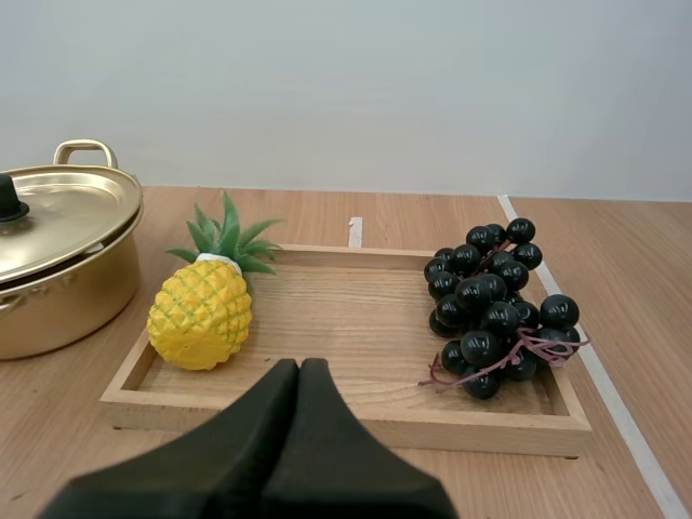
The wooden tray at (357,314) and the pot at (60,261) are 7 in apart.
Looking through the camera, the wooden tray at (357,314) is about 12 in away.
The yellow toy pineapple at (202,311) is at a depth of 9 in.
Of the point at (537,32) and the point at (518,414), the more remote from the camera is the point at (537,32).
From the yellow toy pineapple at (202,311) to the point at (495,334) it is 6 in.
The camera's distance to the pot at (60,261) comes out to 9 in.
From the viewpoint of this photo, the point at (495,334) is 9 in away.
